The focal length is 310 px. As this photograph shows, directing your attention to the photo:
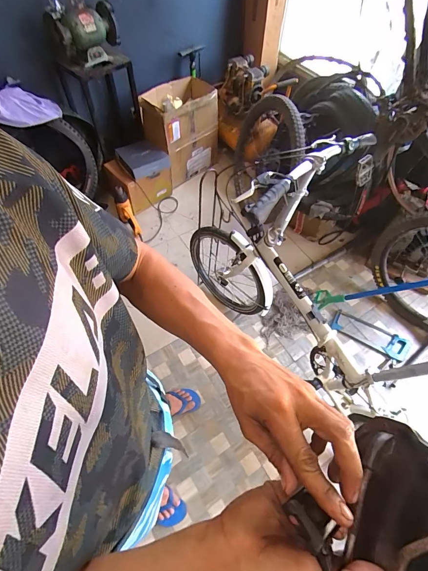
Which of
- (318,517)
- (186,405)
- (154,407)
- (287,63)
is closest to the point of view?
(318,517)

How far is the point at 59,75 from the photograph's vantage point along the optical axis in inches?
56.86

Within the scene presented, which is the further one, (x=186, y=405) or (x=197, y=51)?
(x=197, y=51)

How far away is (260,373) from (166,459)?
0.382 meters

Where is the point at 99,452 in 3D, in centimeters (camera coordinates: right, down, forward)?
(-10.5, 15.4, 28.7)

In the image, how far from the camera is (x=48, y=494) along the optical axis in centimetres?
21.8

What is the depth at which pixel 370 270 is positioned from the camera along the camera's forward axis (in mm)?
1664

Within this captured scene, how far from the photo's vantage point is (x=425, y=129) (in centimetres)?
101.5

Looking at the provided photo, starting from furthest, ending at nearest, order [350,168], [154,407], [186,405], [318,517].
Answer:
[350,168] → [186,405] → [154,407] → [318,517]

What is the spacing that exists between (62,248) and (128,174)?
1.583m

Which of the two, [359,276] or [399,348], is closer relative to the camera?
[399,348]

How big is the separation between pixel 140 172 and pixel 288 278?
107.2cm

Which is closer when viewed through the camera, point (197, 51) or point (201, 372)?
point (201, 372)

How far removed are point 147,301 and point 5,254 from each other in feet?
0.700

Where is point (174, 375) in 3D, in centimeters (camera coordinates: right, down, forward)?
(-17.8, 40.9, 140.7)

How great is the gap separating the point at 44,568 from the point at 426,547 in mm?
268

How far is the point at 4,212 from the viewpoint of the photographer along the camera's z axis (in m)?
0.221

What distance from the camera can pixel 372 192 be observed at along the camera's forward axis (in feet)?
4.955

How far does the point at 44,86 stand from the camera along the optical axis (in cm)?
149.8

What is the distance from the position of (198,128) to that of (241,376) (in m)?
1.825

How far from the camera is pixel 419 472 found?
255 millimetres

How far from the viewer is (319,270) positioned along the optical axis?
1.766 meters

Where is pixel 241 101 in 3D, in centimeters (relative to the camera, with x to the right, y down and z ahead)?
(16.8, -112.3, 185.8)
